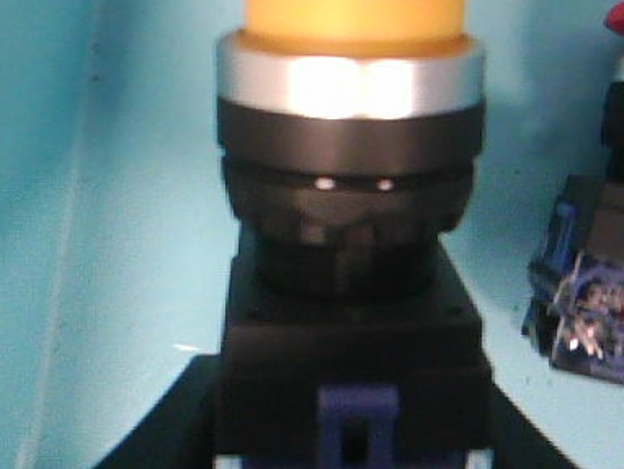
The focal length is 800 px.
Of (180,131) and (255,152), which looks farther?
(180,131)

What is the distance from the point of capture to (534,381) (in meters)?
0.194

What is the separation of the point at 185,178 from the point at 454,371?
0.124 m

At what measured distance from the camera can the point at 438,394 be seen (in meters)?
0.082

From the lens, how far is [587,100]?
0.190 m

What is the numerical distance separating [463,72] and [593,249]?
0.093 m

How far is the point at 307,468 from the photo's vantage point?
84 millimetres

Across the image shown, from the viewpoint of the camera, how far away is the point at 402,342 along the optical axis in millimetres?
82

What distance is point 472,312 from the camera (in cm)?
8.4

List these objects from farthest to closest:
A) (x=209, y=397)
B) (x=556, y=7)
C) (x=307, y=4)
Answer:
1. (x=556, y=7)
2. (x=209, y=397)
3. (x=307, y=4)

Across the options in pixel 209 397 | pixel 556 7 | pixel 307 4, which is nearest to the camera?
pixel 307 4

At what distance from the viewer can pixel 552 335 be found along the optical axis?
16.7 cm

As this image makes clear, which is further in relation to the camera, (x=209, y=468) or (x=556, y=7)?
(x=556, y=7)

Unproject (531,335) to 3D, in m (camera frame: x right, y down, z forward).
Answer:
(0.049, 0.023, 0.179)

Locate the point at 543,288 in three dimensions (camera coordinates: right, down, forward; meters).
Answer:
(0.050, 0.012, 0.172)

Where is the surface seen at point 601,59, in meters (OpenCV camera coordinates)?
(0.069, -0.041, 0.190)

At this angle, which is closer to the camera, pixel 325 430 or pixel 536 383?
pixel 325 430

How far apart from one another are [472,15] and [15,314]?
125 mm

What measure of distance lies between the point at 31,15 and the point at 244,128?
10.3 cm

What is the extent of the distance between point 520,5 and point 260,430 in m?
0.141

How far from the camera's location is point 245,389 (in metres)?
0.082

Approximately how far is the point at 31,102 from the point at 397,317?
117 mm

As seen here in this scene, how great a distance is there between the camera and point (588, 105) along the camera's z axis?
19.0 centimetres
